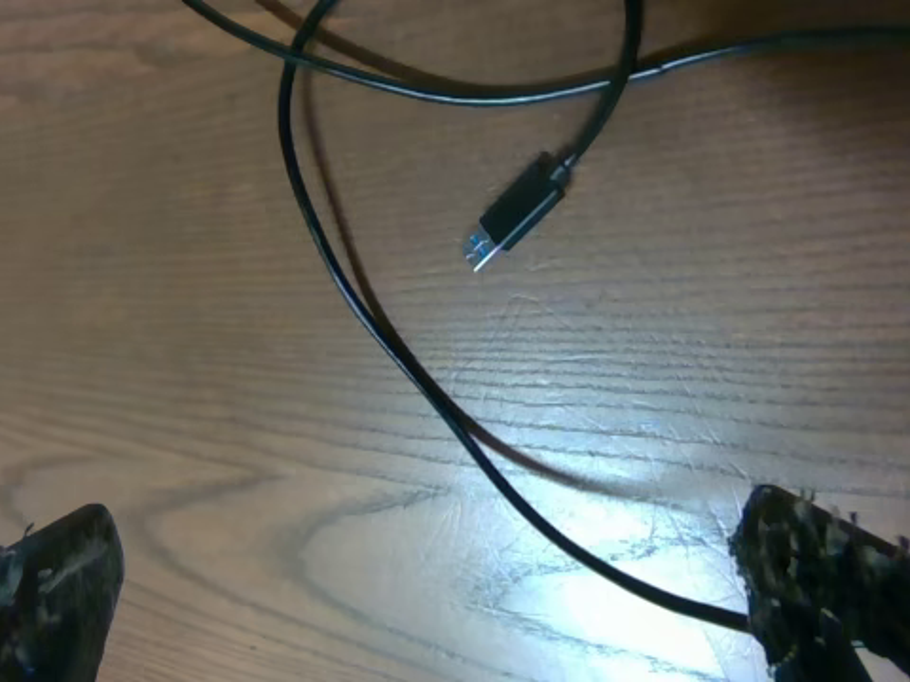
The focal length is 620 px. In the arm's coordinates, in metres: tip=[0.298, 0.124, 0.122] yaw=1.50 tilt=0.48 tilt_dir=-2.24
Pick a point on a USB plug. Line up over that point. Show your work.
USB plug: at (533, 196)
Going straight down, the gripper lands at: (563, 381)
Gap right in the image ~ -0.011 m
Gap up in the image ~ 0.063 m
Image right, in the arm's axes = (cos(yaw), sin(yaw)) = (cos(1.50), sin(1.50)) = (0.071, 0.997)
Image up, in the arm's axes = (-sin(yaw), cos(yaw)) = (-0.997, 0.071)
Move = gap right * image right + gap up * image up = -0.011 * (0.071, 0.997) + 0.063 * (-0.997, 0.071) = (-0.064, -0.006) m
Target = tip + move = (0.298, 0.124) + (-0.064, -0.006) = (0.234, 0.118) m
Length of the move = sqrt((-0.064)**2 + (-0.006)**2) = 0.064 m
Already lined up (within 0.02 m)? 0.064 >= 0.02, so no
